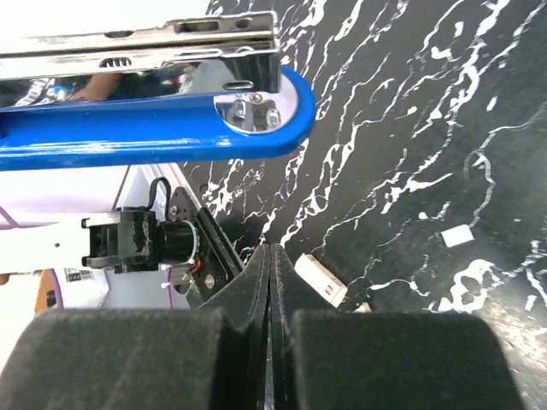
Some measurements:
point (373, 53) compared to point (24, 77), nearer:
point (24, 77)
camera-to-point (482, 144) distance (millimetres):
245
point (300, 91) range from camera (millimetres):
116
estimated depth of point (320, 91) (millimetres):
357
